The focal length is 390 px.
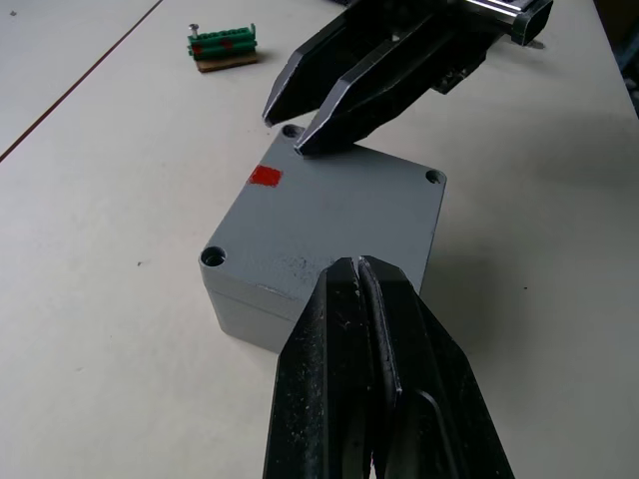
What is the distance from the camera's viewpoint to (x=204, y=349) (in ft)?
0.549

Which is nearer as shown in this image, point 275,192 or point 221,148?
point 275,192

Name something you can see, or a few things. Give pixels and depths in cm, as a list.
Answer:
- lid [329,215]: 14.2 cm

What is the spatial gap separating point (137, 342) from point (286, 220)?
8.8 centimetres

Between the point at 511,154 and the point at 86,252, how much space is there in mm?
256

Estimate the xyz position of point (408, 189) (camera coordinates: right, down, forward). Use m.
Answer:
(0.034, -0.019, 0.151)

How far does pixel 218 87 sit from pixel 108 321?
0.170 m

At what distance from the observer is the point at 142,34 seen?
29.2cm

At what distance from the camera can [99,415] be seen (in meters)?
0.150

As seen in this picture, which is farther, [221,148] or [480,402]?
[221,148]

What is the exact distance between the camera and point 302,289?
12.5cm

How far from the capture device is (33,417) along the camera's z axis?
0.147m

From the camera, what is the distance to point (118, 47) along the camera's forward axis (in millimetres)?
280

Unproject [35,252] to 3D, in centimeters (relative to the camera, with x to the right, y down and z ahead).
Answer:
(-13.6, 0.7, 18.5)

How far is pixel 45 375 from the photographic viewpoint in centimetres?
15.5

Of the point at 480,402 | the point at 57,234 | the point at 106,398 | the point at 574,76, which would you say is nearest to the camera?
the point at 480,402

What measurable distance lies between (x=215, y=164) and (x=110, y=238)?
0.069 metres

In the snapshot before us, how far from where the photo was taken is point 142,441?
0.480 feet
